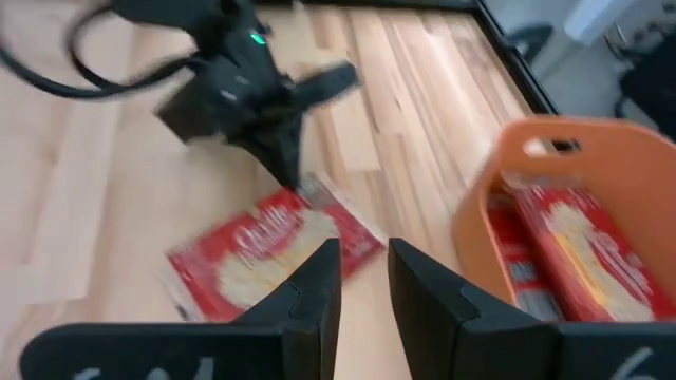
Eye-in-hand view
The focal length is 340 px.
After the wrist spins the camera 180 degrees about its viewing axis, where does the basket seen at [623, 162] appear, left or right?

left

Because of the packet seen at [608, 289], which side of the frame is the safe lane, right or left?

left

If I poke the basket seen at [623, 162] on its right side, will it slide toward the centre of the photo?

yes

